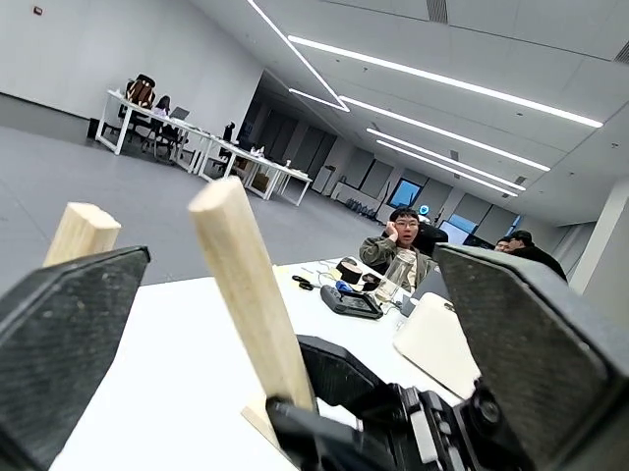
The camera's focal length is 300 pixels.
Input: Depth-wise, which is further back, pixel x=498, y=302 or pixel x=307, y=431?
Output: pixel x=307, y=431
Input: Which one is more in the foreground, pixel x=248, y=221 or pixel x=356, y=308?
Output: pixel x=248, y=221
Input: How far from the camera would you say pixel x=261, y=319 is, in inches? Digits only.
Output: 5.5
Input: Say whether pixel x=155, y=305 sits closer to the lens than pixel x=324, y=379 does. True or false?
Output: False
